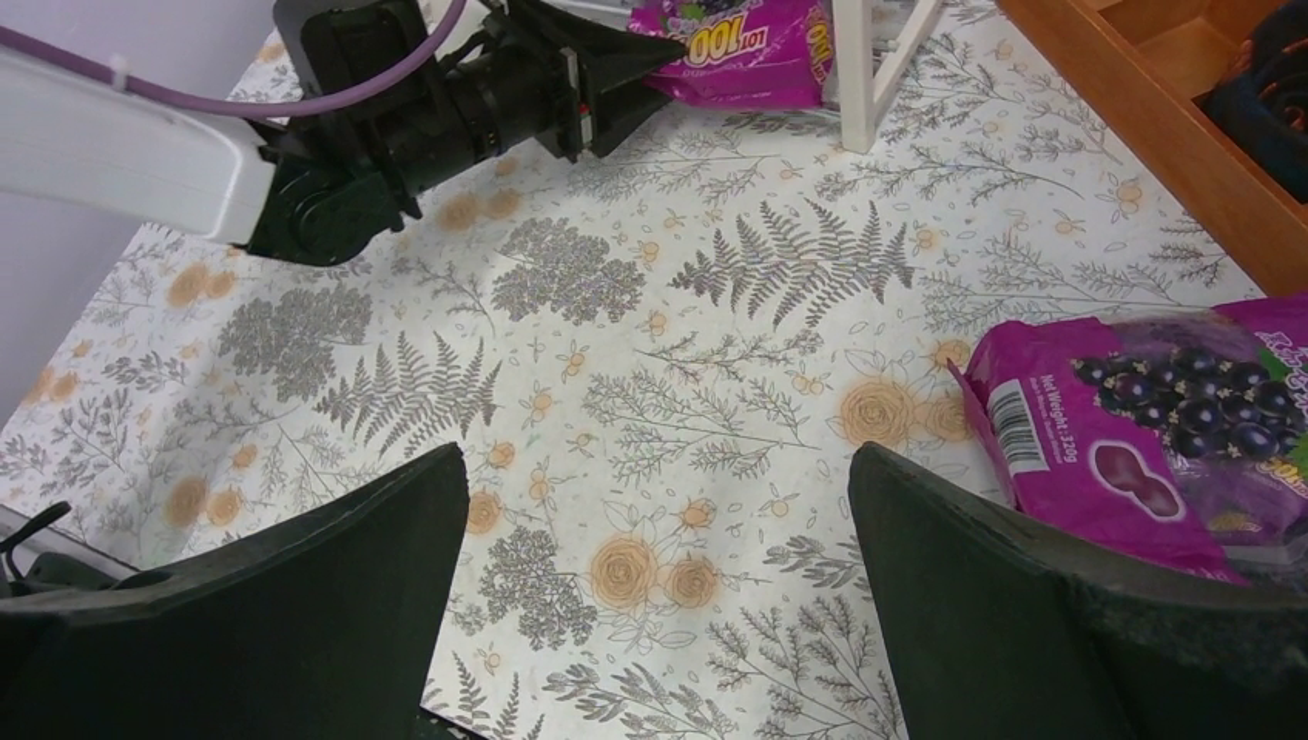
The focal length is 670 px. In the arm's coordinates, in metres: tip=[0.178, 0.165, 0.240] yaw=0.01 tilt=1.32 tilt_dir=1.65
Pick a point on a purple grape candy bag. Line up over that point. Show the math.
Purple grape candy bag: pixel (1137, 417)
Spot straight below the gripper: (788, 592)
Gap right in the picture ≈ 0.159 m
Gap up in the picture ≈ 0.054 m
Picture right, in the arm's axes = (cos(yaw), sin(yaw)) = (cos(0.01), sin(0.01)) = (1.000, 0.010)
Picture up, in the arm's axes = (-sin(yaw), cos(yaw)) = (-0.010, 1.000)
Move = gap right * picture right + gap up * picture up = 0.159 * (1.000, 0.010) + 0.054 * (-0.010, 1.000) = (0.158, 0.056) m
Target = tip + move = (0.178, 0.165) + (0.158, 0.056) = (0.336, 0.221) m
Length of the move = sqrt(0.158^2 + 0.056^2) = 0.168 m
Lined up to begin with (within 0.02 m)? 0.168 >= 0.02, so no
